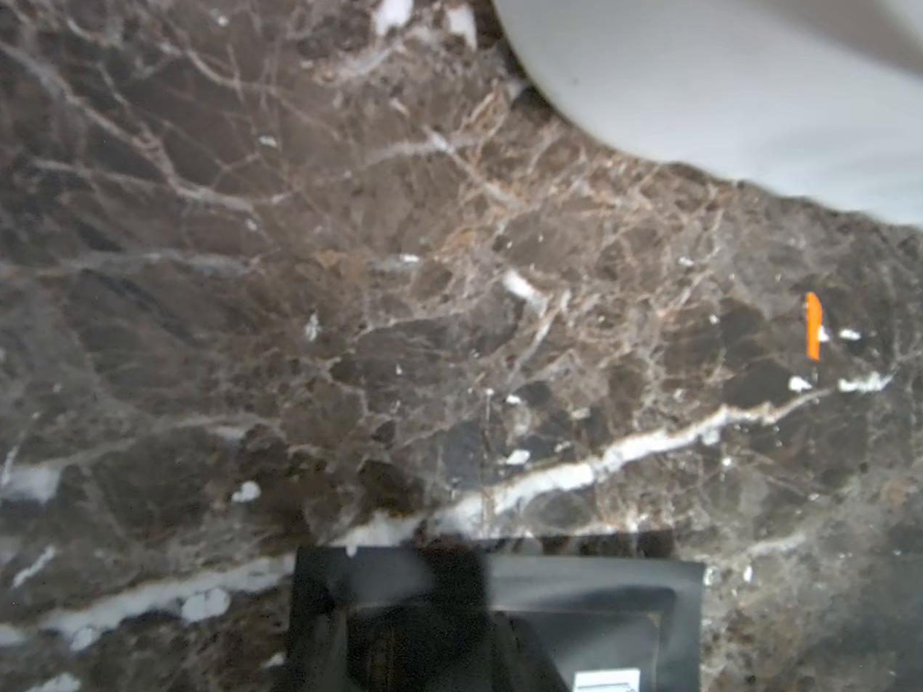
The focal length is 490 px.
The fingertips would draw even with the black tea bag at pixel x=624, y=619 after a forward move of 1.0 cm.
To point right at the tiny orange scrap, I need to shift 9.5 cm to the right and 4.3 cm up.
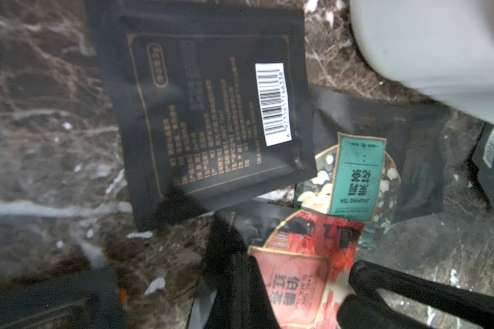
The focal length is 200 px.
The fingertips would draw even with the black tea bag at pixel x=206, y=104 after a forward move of 1.9 cm.
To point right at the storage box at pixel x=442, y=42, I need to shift 7.9 cm to the right and 8.9 cm up.
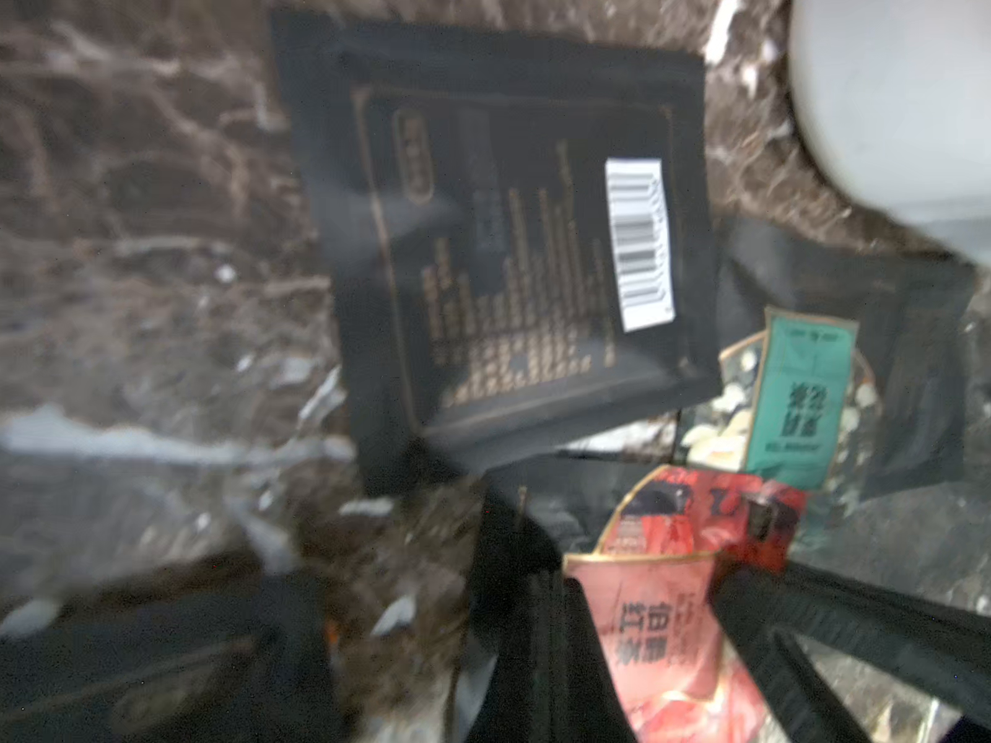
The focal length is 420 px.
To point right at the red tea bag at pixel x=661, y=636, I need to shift 2.5 cm to the right and 1.2 cm down.
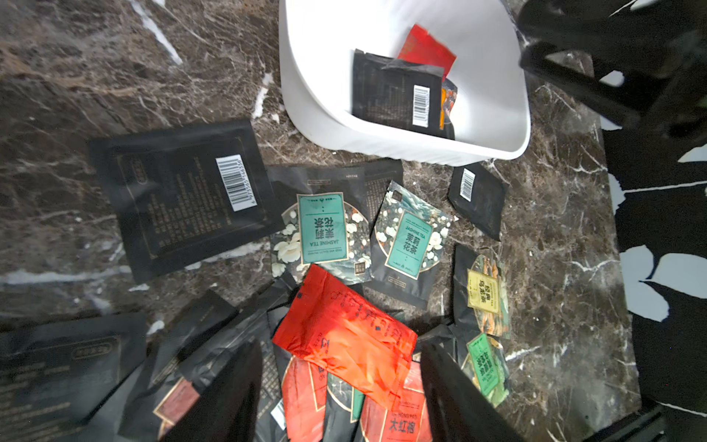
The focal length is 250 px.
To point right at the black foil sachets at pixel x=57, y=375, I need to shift 13.7 cm to the left and 2.8 cm down.
